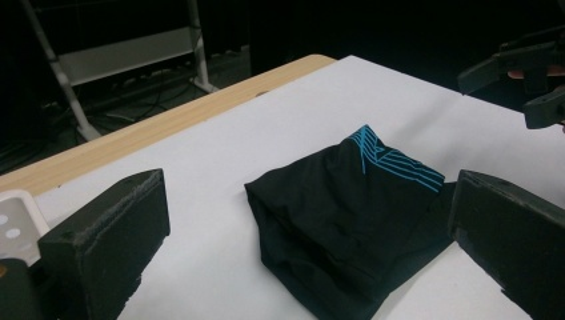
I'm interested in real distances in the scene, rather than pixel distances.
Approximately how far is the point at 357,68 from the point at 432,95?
0.157 metres

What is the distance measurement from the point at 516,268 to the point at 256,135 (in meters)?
0.367

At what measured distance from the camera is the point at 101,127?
1.537 meters

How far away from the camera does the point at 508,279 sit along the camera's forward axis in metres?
0.070

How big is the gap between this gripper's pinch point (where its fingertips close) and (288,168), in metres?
0.217

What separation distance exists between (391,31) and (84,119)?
1.478 meters

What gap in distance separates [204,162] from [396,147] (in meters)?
0.263

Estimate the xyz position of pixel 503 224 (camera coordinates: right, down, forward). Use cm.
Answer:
(5.4, 1.6, 7.1)

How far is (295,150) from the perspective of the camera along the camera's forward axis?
396mm

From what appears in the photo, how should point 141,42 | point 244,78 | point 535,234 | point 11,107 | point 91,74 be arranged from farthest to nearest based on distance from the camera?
point 244,78, point 141,42, point 91,74, point 11,107, point 535,234

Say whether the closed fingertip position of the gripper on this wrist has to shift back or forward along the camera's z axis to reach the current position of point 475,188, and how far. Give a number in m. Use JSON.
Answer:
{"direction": "back", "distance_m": 0.036}

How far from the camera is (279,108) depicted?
0.474 m

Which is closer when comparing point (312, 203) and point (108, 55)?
point (312, 203)

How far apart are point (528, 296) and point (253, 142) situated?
1.173 ft

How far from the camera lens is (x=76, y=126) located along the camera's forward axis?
151.0cm

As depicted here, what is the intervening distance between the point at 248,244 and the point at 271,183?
67 mm

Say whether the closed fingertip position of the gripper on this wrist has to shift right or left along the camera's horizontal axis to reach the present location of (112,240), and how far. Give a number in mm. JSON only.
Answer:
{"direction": "left", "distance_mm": 45}

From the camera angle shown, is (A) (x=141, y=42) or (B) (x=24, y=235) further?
(A) (x=141, y=42)

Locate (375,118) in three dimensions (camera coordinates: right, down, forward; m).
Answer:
(0.148, -0.068, 0.463)

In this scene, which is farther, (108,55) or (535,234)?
(108,55)

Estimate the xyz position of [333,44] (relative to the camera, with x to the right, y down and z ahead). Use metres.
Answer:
(0.252, -0.569, 1.421)

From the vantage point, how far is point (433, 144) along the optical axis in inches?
16.32

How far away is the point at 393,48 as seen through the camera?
1094 mm

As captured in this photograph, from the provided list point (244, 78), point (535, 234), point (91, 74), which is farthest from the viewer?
point (244, 78)

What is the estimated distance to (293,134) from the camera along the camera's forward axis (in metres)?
0.423

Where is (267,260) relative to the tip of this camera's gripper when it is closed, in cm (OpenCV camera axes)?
(-2.3, 8.1, 14.0)

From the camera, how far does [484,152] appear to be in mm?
404
